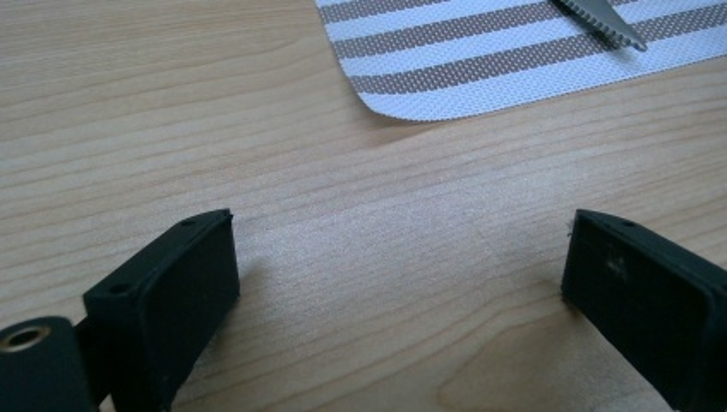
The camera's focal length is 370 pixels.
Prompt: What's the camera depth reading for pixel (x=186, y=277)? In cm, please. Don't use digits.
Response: seven centimetres

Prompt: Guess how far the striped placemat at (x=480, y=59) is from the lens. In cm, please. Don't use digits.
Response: fourteen centimetres

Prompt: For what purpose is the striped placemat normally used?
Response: Protecting the table beneath tableware

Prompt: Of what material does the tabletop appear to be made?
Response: Wood or wood-effect laminate

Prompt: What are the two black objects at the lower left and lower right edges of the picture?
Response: They are the fingers of the gripper.

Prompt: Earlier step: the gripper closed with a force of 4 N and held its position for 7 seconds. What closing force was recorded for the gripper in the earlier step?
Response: 4 N

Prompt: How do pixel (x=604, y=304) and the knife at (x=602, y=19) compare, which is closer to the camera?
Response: pixel (x=604, y=304)

